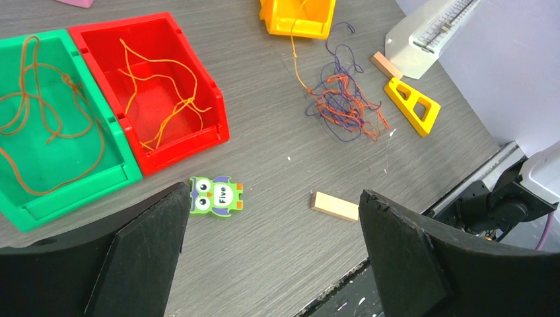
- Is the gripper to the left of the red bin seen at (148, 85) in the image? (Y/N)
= N
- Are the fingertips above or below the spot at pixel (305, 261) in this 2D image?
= above
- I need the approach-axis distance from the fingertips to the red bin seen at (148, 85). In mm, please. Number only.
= 261
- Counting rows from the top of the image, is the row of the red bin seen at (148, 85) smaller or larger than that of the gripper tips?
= smaller
